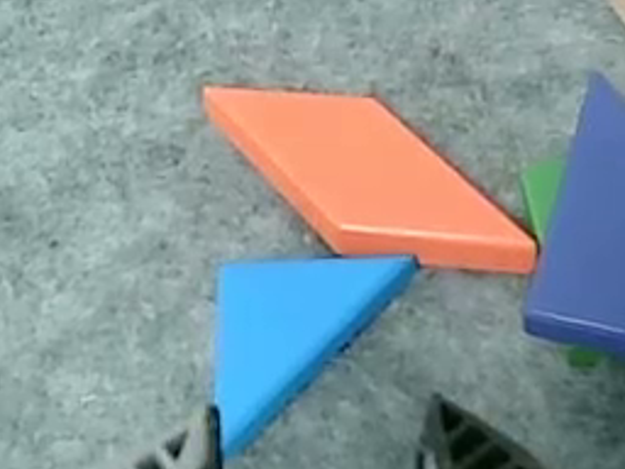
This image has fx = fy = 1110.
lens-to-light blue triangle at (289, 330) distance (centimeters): 17.9
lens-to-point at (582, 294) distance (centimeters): 16.5
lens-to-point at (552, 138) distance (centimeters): 19.2
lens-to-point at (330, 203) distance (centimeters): 18.5
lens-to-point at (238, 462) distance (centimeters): 17.4
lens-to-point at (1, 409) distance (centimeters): 18.0
